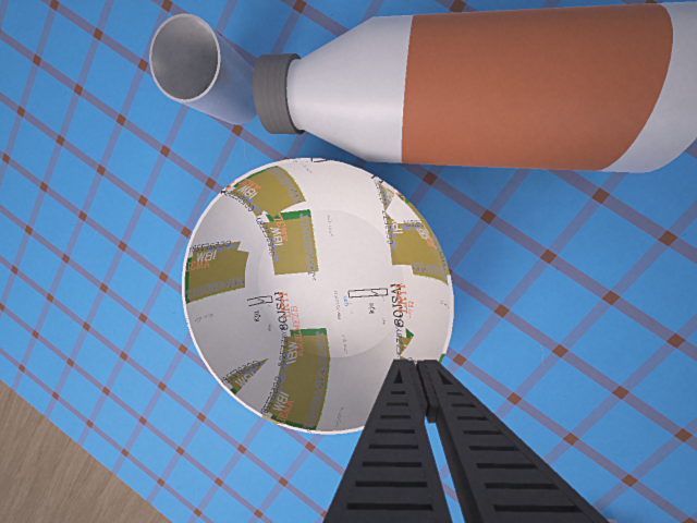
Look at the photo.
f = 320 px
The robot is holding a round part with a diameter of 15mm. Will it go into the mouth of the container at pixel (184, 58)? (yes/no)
Yes.
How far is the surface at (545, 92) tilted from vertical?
75°.
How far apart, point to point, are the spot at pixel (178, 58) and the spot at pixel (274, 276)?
108mm.
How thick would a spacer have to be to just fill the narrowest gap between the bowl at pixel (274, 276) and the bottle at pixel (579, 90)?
6mm.
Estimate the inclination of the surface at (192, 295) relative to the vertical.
7°.
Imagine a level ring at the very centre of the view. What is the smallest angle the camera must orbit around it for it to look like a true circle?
15°.
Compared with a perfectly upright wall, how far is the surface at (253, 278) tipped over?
49°.
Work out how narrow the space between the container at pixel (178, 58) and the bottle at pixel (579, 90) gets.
14mm.
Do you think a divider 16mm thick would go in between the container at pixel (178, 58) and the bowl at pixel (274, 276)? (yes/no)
Yes.
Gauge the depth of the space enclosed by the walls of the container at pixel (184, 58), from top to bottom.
33mm.
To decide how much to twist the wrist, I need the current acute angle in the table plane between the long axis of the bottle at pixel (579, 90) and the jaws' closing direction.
3°.
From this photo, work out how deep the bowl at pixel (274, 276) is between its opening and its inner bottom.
34mm.
